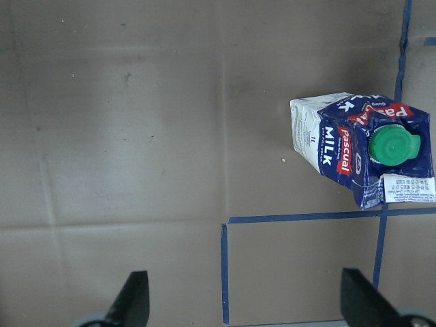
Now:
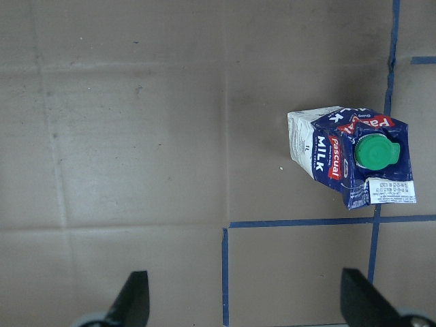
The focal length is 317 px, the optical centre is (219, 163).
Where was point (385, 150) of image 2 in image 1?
[404, 143]
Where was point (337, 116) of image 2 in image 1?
[347, 104]
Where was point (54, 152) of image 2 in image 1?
[39, 147]
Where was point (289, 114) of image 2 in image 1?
[292, 101]
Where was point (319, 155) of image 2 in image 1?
[326, 148]
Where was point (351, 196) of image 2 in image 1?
[365, 195]
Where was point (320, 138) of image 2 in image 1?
[328, 129]
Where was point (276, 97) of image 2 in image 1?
[277, 83]
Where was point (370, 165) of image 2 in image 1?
[386, 160]
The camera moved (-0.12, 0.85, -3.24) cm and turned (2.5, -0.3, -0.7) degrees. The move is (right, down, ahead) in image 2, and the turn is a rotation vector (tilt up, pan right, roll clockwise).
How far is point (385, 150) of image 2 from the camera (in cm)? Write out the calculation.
Same point in image 1: (404, 143)
Lens distortion: small
Corrected for the turn = (404, 143) rotated by (-2.5, 0.3, 0.7) degrees = (406, 159)
Parallax in x = 406 - 385 = 21 px
Pixels from centre = 406 - 219 = 187 px
Depth = (focal length * move right - pixels from centre * move ahead) / parallax = (317 * (-0.12) - 187 * (-3.24)) / 21 = (-38.04 - (-605.88)) / 21 = 567.84 / 21 = 27.0 cm
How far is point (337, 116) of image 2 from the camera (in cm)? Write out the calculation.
Same point in image 1: (347, 104)
Lens distortion: small
Corrected for the turn = (347, 104) rotated by (-2.5, 0.3, 0.7) degrees = (349, 120)
Parallax in x = 349 - 337 = 12 px
Pixels from centre = 349 - 219 = 130 px
Depth = (focal length * move right - pixels from centre * move ahead) / parallax = (317 * (-0.12) - 130 * (-3.24)) / 12 = (-38.04 - (-421.2)) / 12 = 383.16 / 12 = 31.9 cm
